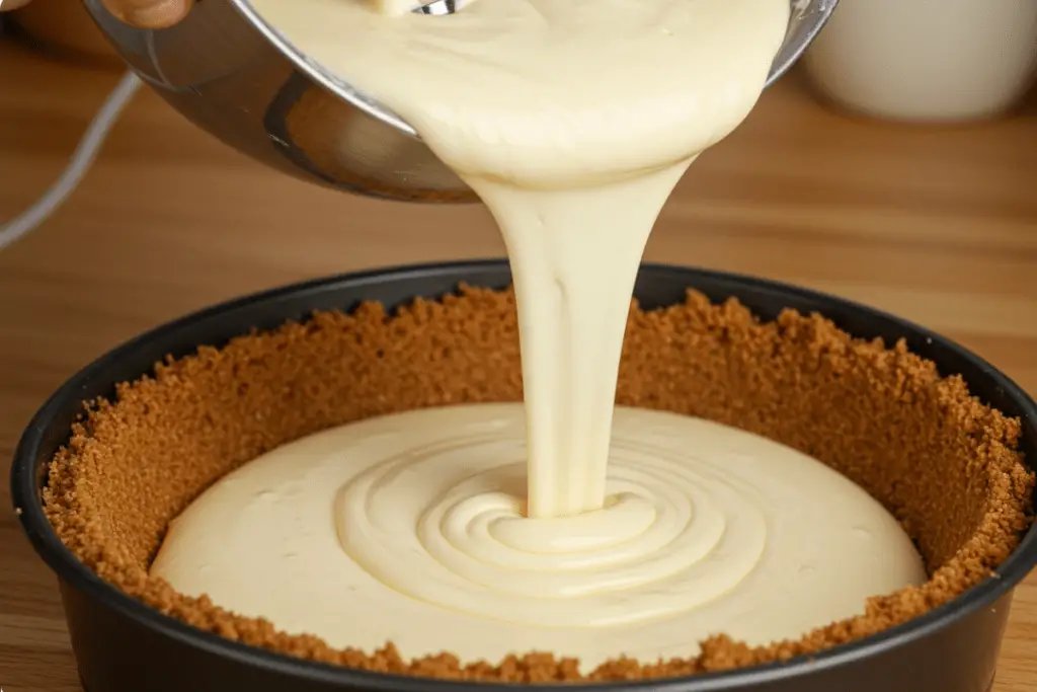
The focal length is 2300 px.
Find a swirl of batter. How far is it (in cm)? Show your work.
Position in the image: (520, 573)
Edge pixels: (167, 537), (908, 543)
Apparent span = √((908 - 167)² + (543 - 537)²) = 741 px
Physical span ≈ 16.3 cm
Depth = focal length · physical span / apparent span = 2300 · 16.3 / 741 = 50.6 cm
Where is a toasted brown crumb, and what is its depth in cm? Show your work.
Position in the image: (479, 361)
Edge pixels: (66, 448), (1017, 448)
Apparent span = 1017 - 66 = 951 px
Physical span ≈ 22.8 cm
Depth = focal length · physical span / apparent span = 2300 · 22.8 / 951 = 55.1 cm
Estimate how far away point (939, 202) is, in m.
0.730
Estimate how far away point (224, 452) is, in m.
0.559
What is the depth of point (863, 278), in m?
0.674
